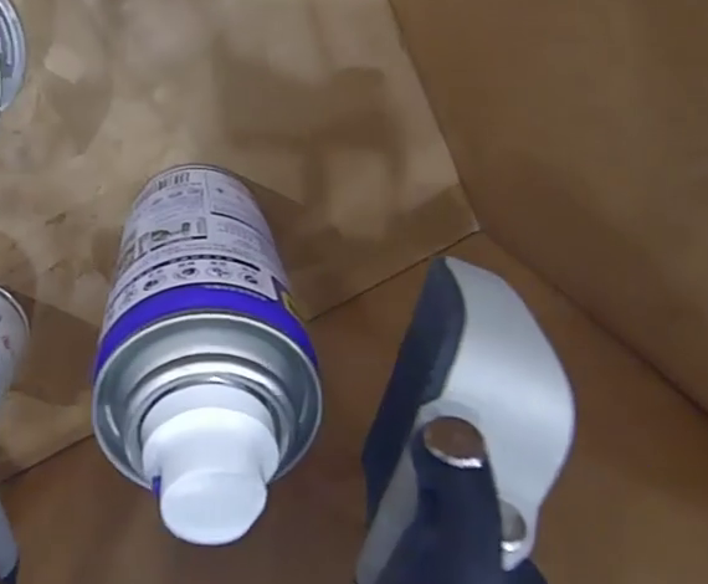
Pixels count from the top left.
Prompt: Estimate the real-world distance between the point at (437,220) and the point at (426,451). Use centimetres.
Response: 13.6

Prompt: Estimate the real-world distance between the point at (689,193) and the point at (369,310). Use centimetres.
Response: 12.2

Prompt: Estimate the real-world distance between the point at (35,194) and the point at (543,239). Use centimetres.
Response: 14.7

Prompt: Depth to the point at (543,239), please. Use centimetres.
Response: 16.8

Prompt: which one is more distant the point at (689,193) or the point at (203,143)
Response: point at (203,143)

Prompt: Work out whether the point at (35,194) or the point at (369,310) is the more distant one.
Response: point at (369,310)

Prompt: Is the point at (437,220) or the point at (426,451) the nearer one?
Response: point at (426,451)

